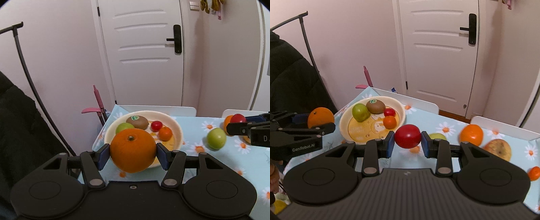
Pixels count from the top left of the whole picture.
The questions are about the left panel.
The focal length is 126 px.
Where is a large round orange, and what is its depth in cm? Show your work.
Pixel: (133, 149)
Endpoints: (109, 150), (156, 150)
Apparent span = 156 - 109 = 47 px
Actual span ≈ 5.1 cm
Distance = focal length × actual span / apparent span = 126 × 5.1 / 47 = 13.7 cm
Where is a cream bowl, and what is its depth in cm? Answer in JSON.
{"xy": [177, 128], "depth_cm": 31.9}
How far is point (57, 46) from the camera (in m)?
0.605
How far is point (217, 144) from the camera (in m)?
0.256
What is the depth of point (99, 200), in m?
0.047
